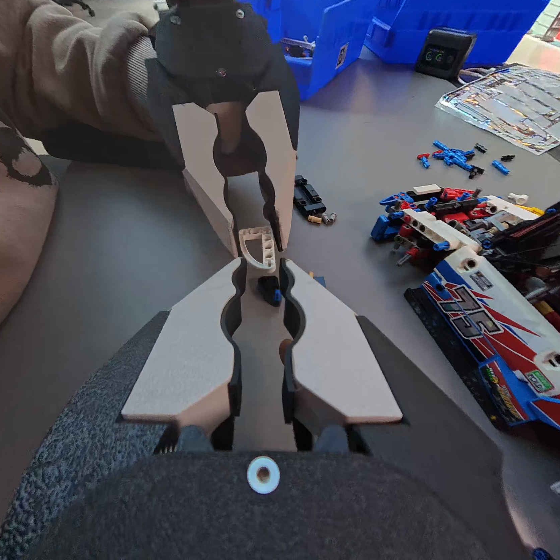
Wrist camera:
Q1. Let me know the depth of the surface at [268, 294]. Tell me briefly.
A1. Along the camera's viewing axis, the surface at [268, 294] is 197 millimetres out.

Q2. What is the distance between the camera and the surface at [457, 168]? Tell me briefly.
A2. The distance between the lens and the surface at [457, 168] is 332 millimetres.

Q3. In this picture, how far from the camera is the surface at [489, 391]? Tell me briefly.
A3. From where the picture was taken, the surface at [489, 391] is about 165 millimetres away.

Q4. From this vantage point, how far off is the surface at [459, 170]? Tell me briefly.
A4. The surface at [459, 170] has a depth from the camera of 329 millimetres.

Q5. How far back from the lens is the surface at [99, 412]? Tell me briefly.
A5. The depth of the surface at [99, 412] is 61 millimetres.

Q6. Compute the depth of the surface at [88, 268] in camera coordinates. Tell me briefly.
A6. The surface at [88, 268] sits 205 millimetres from the camera.

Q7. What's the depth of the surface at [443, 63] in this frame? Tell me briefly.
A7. The distance between the lens and the surface at [443, 63] is 505 millimetres.

